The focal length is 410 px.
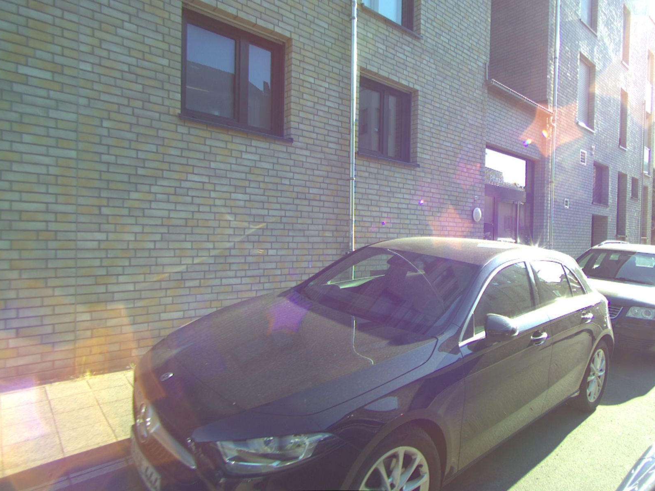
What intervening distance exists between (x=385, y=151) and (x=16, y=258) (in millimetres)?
5081

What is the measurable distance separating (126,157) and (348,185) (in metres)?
2.93

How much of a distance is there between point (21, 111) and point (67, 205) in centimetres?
82

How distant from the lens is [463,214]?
7782mm

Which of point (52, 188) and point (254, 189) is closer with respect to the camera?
point (52, 188)

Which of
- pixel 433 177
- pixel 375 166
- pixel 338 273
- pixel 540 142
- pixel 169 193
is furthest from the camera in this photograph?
pixel 540 142

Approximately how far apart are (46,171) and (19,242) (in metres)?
0.64

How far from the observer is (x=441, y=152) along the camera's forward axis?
7.32 metres

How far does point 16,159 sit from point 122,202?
2.85ft

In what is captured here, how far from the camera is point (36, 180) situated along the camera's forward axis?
3.62m

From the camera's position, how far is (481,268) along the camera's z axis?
268 centimetres

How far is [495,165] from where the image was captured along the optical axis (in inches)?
514

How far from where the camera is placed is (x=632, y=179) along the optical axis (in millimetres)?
14817

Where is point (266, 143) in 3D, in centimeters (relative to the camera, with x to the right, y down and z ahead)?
(-74, -121, 501)

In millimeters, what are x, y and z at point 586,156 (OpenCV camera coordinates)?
(7783, -2568, 11913)

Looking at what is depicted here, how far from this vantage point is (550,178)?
33.7 ft

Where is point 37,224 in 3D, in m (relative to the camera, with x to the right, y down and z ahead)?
(-2.53, -0.18, 3.62)

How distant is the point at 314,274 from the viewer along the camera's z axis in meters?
3.44

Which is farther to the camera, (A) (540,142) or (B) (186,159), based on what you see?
(A) (540,142)

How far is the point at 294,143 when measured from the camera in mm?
5290

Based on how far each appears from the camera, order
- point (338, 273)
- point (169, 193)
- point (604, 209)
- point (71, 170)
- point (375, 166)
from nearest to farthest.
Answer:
point (338, 273), point (71, 170), point (169, 193), point (375, 166), point (604, 209)

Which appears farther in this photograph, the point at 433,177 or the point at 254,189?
the point at 433,177

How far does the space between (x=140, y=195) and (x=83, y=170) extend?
53 centimetres
